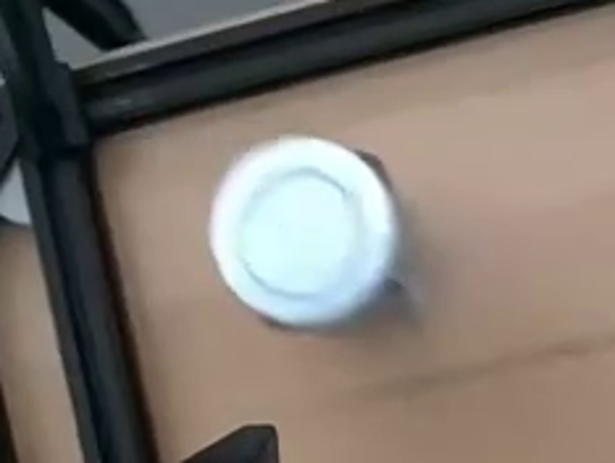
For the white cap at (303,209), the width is 45 millimetres.
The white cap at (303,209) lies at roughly 201 millimetres from the camera.
